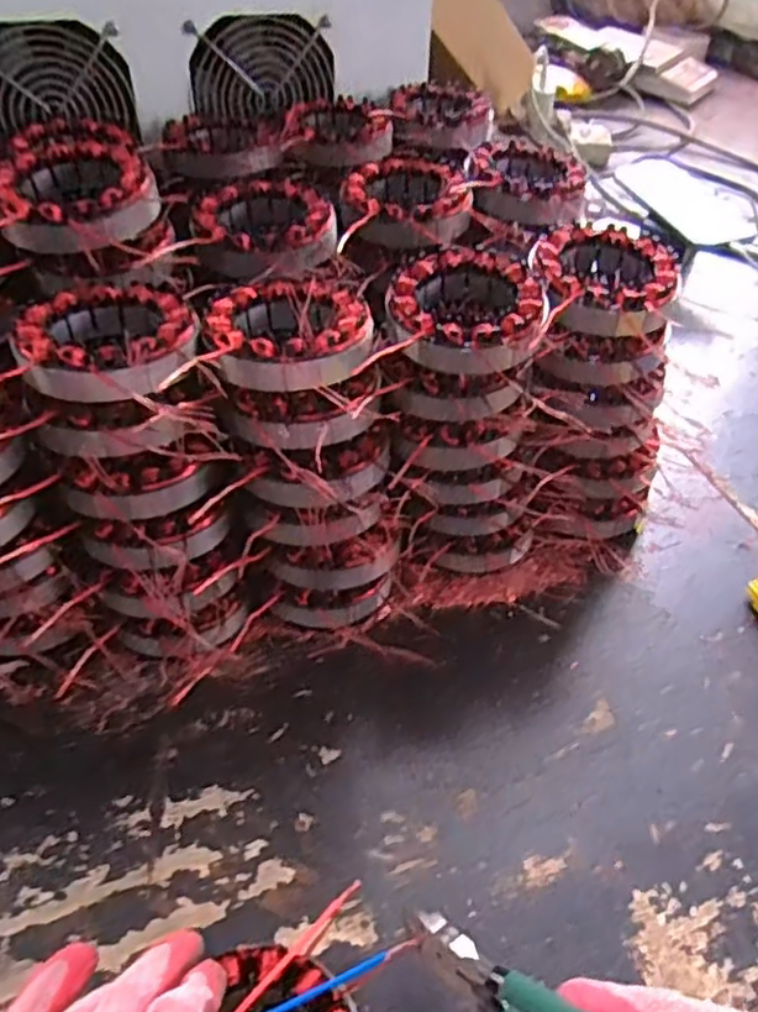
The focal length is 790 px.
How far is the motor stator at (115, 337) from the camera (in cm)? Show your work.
Endpoints: (13, 342), (196, 342)
Real size ~ 9.3 cm
Size in the image = 196 - 13 = 183 px
Depth = focal length * real size / size in the image = 790 * 9.3 / 183 = 40.1 cm
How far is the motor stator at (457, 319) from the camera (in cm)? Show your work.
Endpoints: (386, 311), (548, 311)
Real size ~ 9.0 cm
Size in the image = 548 - 386 = 162 px
Depth = focal length * real size / size in the image = 790 * 9.0 / 162 = 43.9 cm
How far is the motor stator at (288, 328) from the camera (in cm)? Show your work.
Endpoints: (201, 333), (374, 333)
Real size ~ 9.2 cm
Size in the image = 374 - 201 = 173 px
Depth = focal length * real size / size in the image = 790 * 9.2 / 173 = 42.0 cm
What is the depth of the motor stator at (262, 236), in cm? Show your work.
Endpoints: (189, 230), (337, 230)
Real size ~ 9.3 cm
Size in the image = 337 - 189 = 148 px
Depth = focal length * real size / size in the image = 790 * 9.3 / 148 = 49.6 cm
